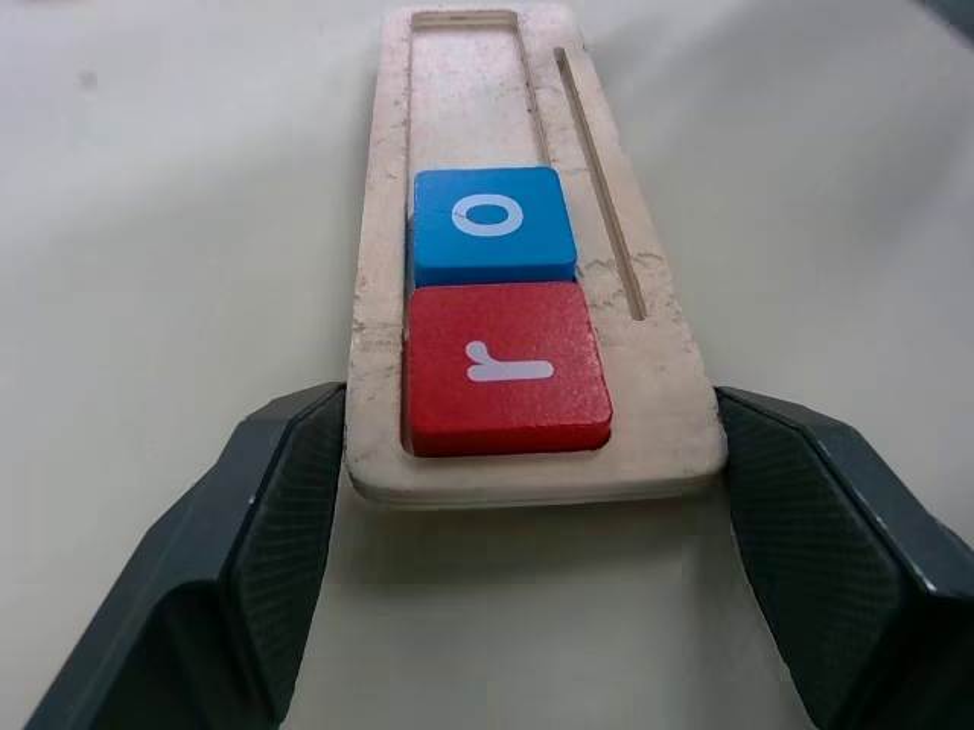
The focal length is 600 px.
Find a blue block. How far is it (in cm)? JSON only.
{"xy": [489, 227], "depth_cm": 11.7}
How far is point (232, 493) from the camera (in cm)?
6.5
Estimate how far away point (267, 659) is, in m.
0.066
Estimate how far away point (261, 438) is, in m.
0.073
